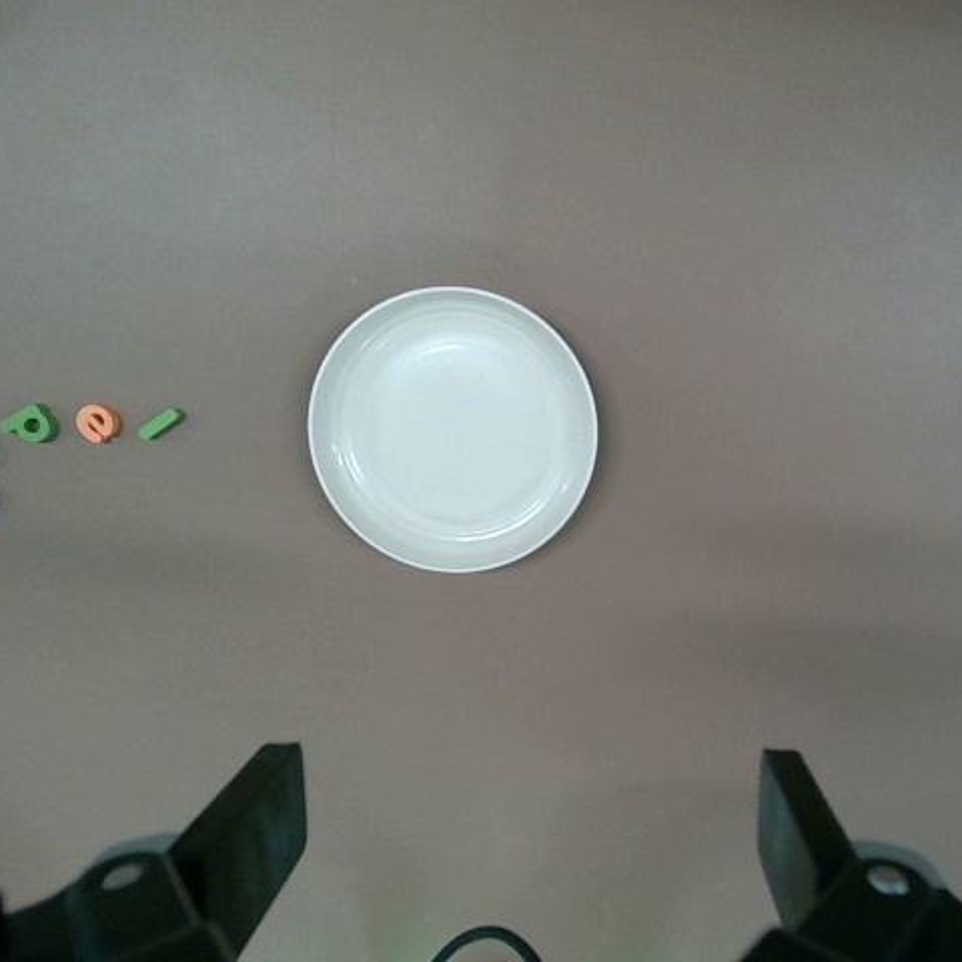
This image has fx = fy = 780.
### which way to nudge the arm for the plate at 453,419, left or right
left

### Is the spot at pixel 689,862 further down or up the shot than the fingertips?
down

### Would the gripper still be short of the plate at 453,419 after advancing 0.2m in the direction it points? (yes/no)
yes

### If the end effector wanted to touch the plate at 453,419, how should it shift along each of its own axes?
0.082m left, 0.060m up, 0.399m forward

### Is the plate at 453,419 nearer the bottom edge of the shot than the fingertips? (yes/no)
no

